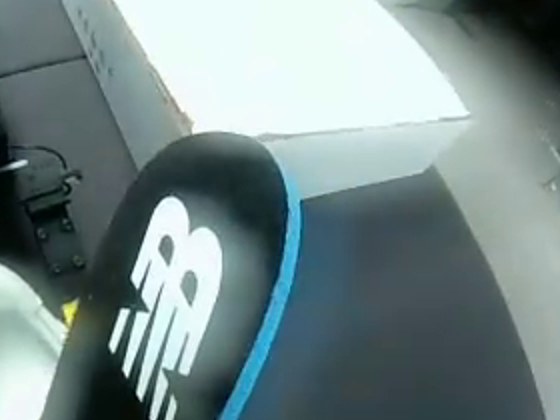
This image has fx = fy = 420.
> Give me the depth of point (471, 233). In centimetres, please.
43.4 cm.
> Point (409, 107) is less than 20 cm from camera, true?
No.
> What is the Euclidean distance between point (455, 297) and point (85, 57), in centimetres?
42.2 cm.
